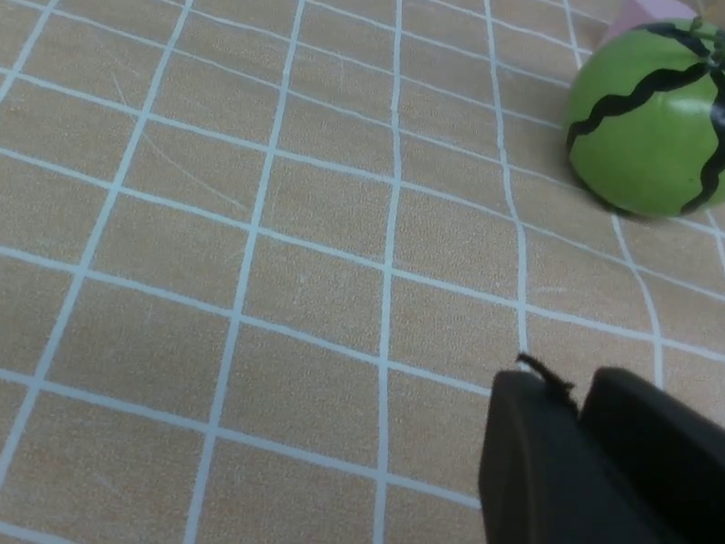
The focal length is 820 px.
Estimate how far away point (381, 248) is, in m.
0.283
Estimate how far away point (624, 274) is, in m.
0.311
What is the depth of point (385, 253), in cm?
28.2
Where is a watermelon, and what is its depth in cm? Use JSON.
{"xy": [674, 116], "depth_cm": 29.3}
